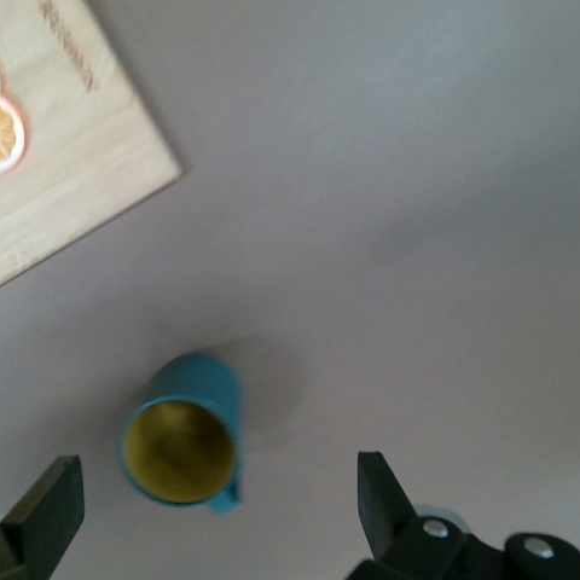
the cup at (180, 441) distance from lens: 38.5 centimetres
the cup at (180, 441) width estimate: 8.0 centimetres
